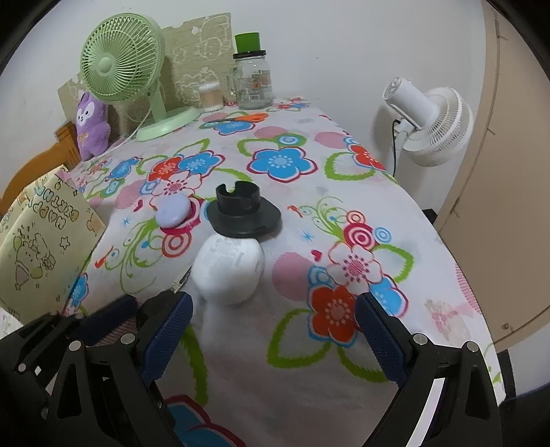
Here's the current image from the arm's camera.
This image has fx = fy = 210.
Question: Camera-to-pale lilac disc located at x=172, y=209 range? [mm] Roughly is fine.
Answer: I'd estimate 185 mm.

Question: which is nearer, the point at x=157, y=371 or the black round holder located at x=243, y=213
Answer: Pretty sure it's the point at x=157, y=371.

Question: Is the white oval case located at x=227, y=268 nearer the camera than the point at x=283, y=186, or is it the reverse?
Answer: Closer: the white oval case located at x=227, y=268

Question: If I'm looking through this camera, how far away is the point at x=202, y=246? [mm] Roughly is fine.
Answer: The point at x=202, y=246 sits about 142 mm away.

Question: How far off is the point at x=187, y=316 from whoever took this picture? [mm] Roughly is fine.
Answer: Roughly 103 mm.

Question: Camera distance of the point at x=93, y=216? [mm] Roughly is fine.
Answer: The camera is 172 mm from the point at x=93, y=216.

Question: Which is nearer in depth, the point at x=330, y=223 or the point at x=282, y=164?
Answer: Pretty sure it's the point at x=330, y=223.

